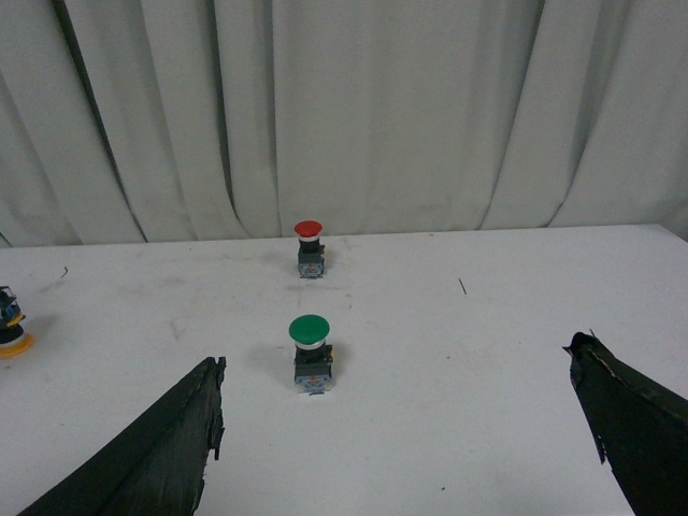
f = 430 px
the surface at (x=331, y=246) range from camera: 69.4 centimeters.
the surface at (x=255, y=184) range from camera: 65.1 centimeters.
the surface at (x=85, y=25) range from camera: 50.9 centimeters.
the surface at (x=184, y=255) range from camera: 68.6 centimeters.
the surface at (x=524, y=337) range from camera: 49.8 centimeters.
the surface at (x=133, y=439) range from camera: 7.2 centimeters.
